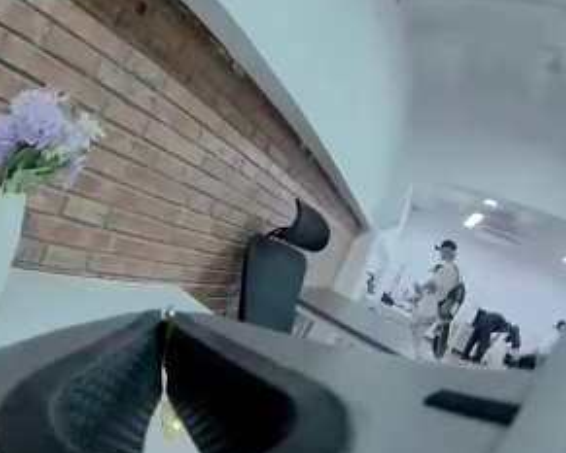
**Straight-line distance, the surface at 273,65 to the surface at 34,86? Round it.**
60 cm

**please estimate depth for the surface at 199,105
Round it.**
73 cm

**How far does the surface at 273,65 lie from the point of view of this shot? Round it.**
73 cm

